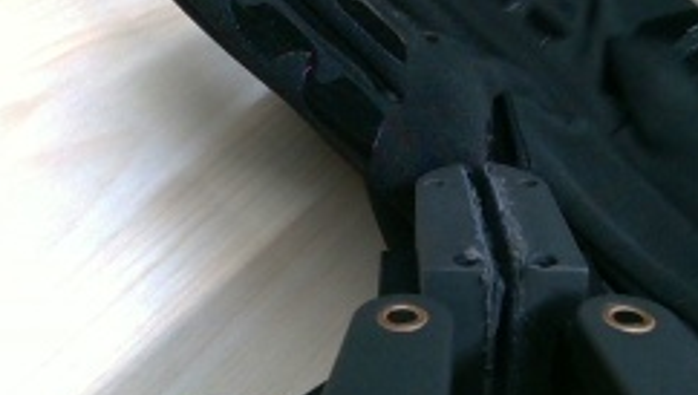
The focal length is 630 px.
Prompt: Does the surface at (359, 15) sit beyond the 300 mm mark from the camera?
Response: nope

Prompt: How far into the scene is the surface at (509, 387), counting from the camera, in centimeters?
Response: 8.1 cm

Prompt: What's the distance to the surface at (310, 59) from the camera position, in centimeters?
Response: 12.2 cm

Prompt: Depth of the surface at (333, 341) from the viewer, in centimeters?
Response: 14.4 cm

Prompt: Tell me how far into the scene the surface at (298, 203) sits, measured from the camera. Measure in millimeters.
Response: 158 mm

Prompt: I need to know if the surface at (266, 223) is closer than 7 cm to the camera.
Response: nope

